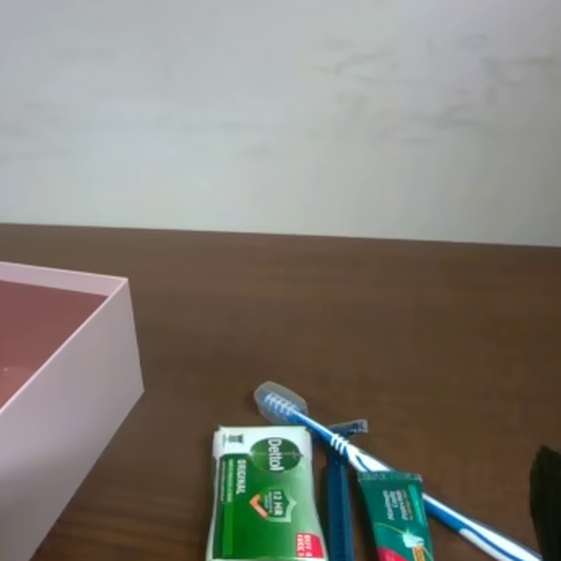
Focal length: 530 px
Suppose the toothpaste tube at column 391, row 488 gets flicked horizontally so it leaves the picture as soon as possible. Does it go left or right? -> Right.
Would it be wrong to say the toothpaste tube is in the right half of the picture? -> No.
